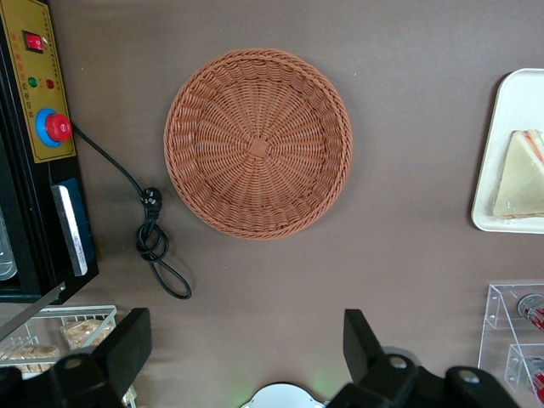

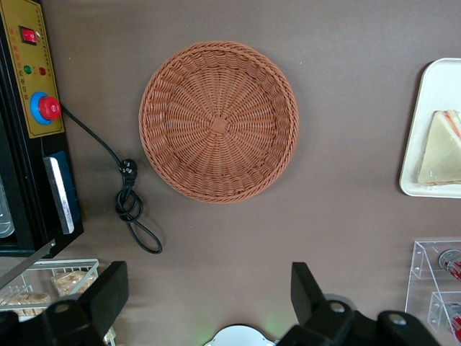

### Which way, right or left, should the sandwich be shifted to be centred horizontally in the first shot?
left

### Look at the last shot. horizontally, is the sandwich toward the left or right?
right

